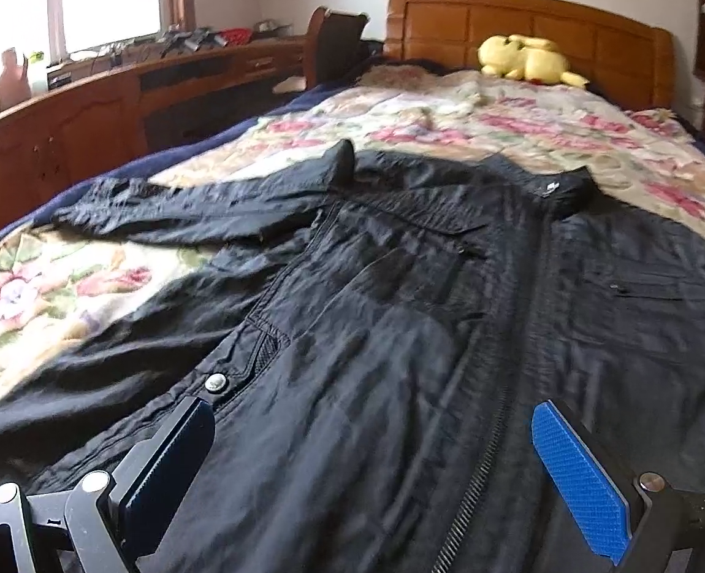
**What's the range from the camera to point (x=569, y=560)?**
12.4 centimetres

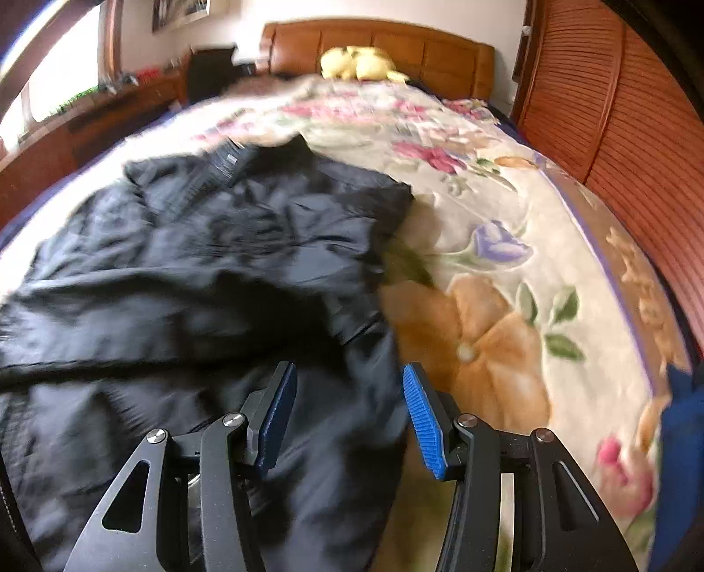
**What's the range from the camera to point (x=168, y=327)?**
13.1 centimetres

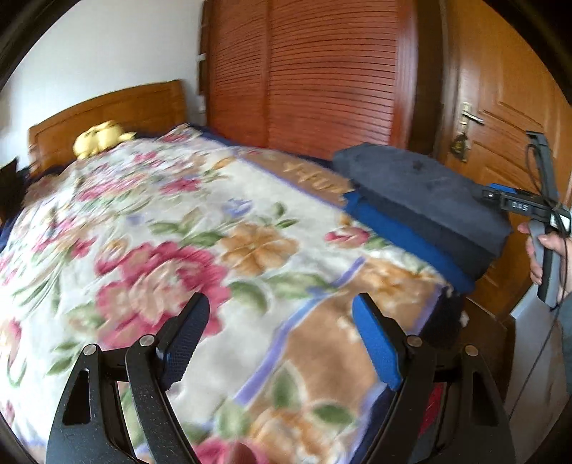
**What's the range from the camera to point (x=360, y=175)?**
39.8 centimetres

